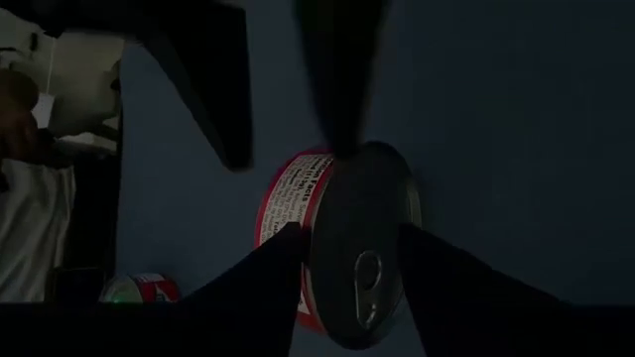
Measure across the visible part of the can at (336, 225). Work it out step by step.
Actual span ~ 6.3 cm
Endpoints: (311, 328), (354, 157)
Span in pixels = sqrt((354 - 311)**2 + (328 - 157)**2) = 176 px
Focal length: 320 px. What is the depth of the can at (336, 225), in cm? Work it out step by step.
Distance from the camera = focal length * actual span / span in pixels = 320 * 6.3 / 176 = 11.5 cm
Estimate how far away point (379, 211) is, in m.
0.131
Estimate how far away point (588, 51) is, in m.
0.140
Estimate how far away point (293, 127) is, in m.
0.228
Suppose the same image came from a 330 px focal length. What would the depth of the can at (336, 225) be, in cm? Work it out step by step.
Distance from the camera = focal length * actual span / span in pixels = 330 * 6.3 / 176 = 11.8 cm
